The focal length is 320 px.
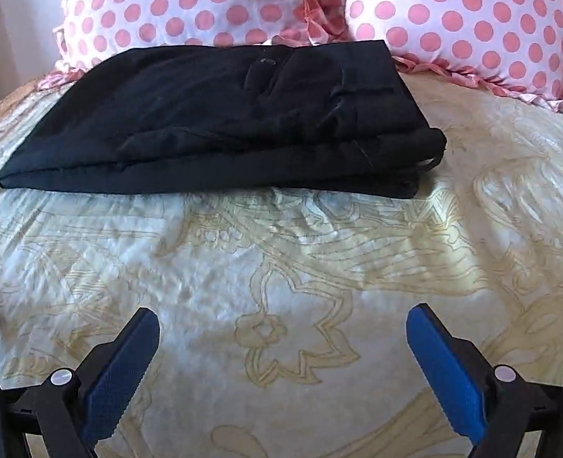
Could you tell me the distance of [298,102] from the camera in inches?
7.80

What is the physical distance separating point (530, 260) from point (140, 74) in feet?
1.202

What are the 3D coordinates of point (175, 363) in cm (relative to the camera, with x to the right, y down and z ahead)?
(-4.2, 5.3, 11.2)

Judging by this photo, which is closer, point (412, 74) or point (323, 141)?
point (323, 141)

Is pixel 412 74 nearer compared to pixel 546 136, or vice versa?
pixel 546 136

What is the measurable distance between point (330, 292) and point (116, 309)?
3.81 inches

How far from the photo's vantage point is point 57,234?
0.161 meters

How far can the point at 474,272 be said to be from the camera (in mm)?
130

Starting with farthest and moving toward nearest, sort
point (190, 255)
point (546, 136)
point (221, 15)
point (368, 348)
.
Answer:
1. point (221, 15)
2. point (546, 136)
3. point (190, 255)
4. point (368, 348)

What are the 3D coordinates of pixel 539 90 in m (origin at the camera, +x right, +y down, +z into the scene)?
(0.369, -0.196, 0.307)

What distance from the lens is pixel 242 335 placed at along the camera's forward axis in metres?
0.122

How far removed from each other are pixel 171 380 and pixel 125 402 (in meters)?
0.033

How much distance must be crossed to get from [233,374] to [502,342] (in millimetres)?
114

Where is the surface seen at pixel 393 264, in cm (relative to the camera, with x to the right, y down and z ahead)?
(5.3, 1.7, 14.4)

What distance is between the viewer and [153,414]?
0.319 feet

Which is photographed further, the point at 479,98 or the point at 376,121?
the point at 479,98

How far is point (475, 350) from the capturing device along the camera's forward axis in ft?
0.247

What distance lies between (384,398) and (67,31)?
614mm

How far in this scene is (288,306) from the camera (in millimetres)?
131

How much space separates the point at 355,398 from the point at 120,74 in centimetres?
35.3

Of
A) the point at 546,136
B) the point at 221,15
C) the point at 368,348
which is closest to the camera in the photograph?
the point at 368,348

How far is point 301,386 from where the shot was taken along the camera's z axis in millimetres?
107

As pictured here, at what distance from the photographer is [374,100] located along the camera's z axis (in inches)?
6.79
